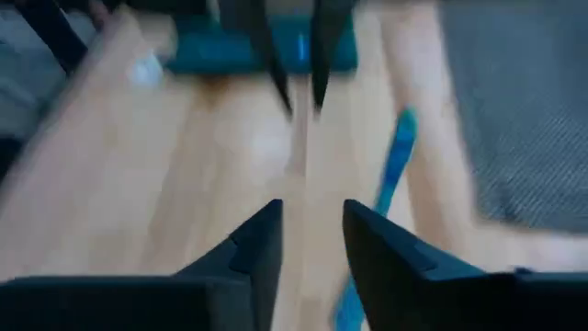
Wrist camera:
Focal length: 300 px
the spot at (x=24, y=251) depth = 250 millimetres.
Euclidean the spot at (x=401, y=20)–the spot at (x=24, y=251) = 493 millimetres.
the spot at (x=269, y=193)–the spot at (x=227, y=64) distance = 179 millimetres.
